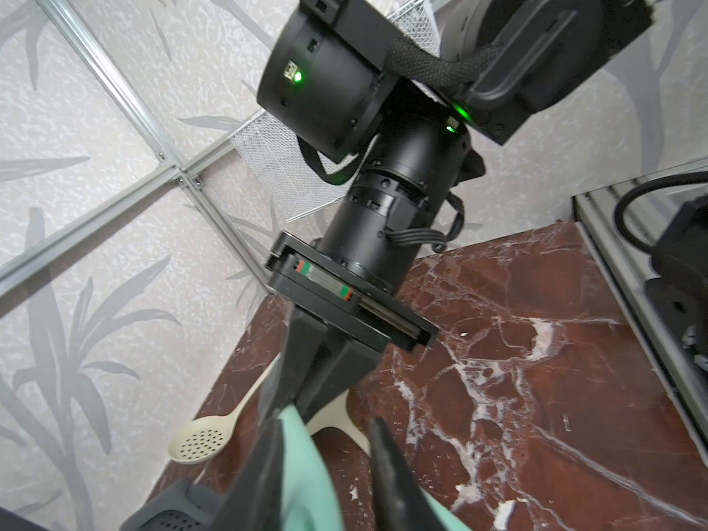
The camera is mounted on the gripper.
Q: Estimate the camera's range to pixel (166, 436). Give it in cm. Leave out the unit.
A: 56.4
Q: From this vantage point, how far off is pixel (255, 454) (cm)? Leave out the unit.
A: 7.5
Q: How far off is pixel (582, 379) from whoever took this picture (cm)? Leave out the unit.
A: 34.3
